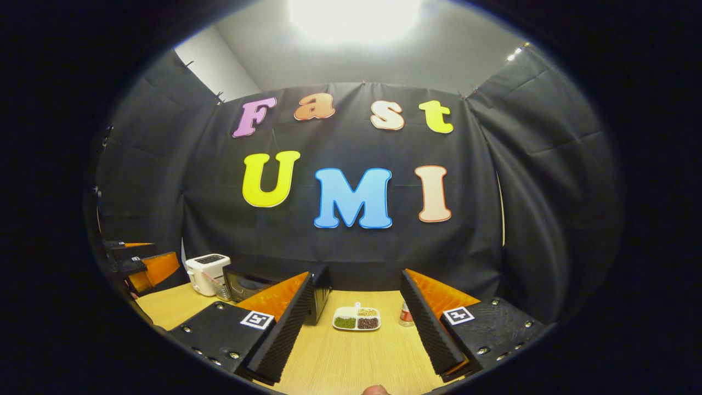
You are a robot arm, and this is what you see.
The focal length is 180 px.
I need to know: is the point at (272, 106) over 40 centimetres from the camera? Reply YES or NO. YES.
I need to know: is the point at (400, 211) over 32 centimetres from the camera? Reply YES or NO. YES.
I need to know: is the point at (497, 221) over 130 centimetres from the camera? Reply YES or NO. NO.
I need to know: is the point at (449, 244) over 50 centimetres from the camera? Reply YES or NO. YES.
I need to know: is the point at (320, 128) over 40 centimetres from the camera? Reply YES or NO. YES.
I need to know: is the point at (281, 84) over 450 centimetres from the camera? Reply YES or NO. NO.
